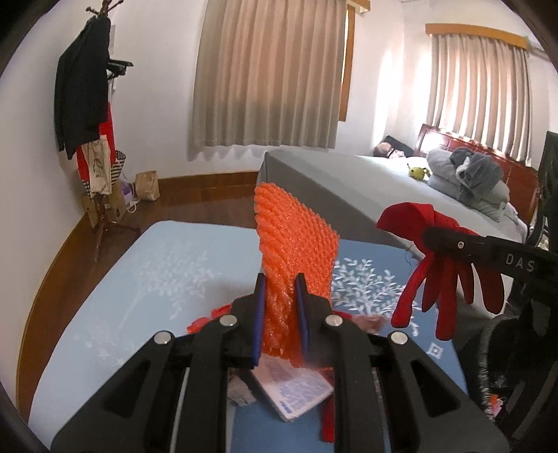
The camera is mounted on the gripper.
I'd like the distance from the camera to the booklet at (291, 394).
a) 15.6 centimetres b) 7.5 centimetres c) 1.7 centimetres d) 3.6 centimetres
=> a) 15.6 centimetres
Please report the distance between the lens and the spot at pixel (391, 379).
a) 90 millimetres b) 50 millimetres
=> b) 50 millimetres
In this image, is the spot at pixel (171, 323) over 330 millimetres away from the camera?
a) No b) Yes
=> a) No
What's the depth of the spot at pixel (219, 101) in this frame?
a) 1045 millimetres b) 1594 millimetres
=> b) 1594 millimetres
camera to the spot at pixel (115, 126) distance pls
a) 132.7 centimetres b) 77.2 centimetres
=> a) 132.7 centimetres
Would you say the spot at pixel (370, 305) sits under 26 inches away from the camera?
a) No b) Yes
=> b) Yes
